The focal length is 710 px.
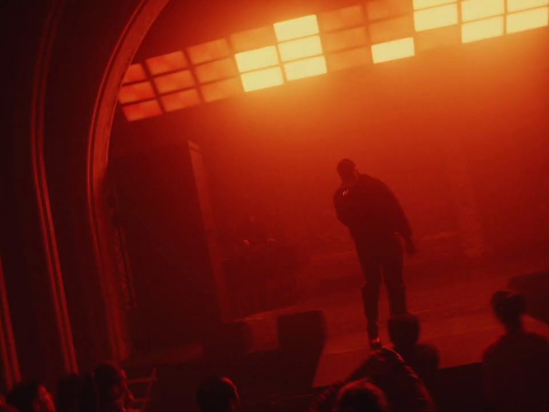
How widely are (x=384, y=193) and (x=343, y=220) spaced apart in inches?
16.4

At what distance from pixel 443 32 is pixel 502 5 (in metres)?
0.87

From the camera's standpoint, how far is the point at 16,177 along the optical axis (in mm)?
6281

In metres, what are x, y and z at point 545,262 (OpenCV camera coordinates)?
(3.78, 0.79, 9.88)

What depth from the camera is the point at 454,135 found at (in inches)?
435

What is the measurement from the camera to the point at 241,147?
1145 centimetres

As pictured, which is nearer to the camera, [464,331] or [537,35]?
[464,331]

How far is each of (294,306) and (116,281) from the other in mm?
3547

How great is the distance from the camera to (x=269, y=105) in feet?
36.9

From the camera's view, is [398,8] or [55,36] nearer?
[55,36]

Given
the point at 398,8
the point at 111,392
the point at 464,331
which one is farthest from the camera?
the point at 398,8

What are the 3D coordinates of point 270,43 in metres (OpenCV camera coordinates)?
(-0.06, -2.31, 10.05)

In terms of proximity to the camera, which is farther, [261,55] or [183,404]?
[261,55]

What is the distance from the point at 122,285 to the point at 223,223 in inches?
151

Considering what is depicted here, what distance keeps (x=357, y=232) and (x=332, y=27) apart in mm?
4852

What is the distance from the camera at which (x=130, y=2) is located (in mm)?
6598

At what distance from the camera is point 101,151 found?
7.28 meters

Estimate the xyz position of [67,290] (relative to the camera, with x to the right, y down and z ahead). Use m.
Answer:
(-1.98, 0.81, 6.77)

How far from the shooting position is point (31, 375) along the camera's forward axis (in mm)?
6320

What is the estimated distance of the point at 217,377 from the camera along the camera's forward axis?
10.1ft

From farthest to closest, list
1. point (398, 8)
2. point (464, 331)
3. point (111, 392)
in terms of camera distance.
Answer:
point (398, 8), point (464, 331), point (111, 392)

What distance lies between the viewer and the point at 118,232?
310 inches

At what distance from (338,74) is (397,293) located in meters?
5.73
